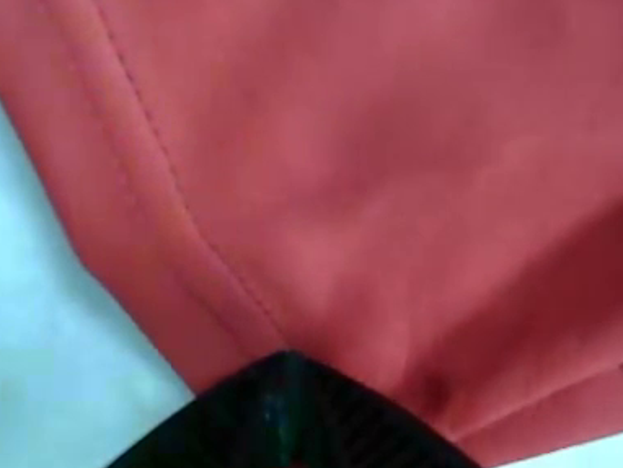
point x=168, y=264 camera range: 0.12 m
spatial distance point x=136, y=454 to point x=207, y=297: 0.03 m
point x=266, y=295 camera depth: 0.12 m
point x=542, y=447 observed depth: 0.12 m
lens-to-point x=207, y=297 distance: 0.12 m
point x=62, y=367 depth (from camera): 0.13 m
